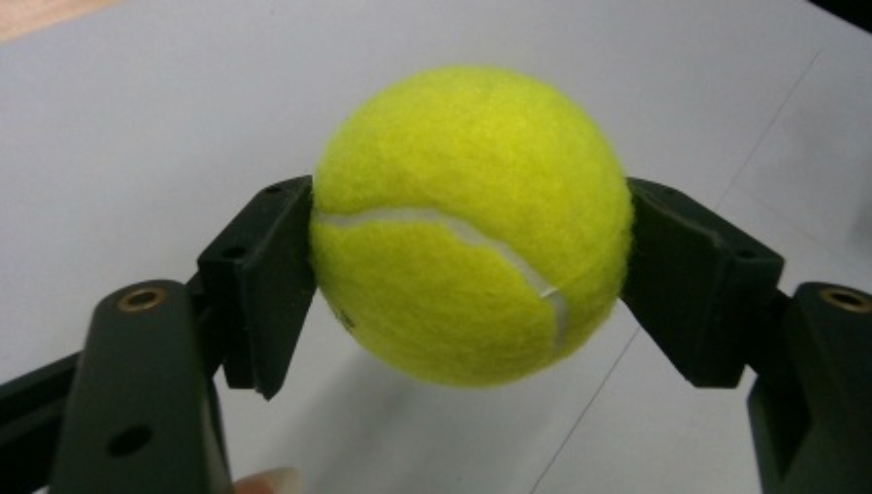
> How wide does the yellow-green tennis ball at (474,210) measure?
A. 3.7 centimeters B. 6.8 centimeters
B
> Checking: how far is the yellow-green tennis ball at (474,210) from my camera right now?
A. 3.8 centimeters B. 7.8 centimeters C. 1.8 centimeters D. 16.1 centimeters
B
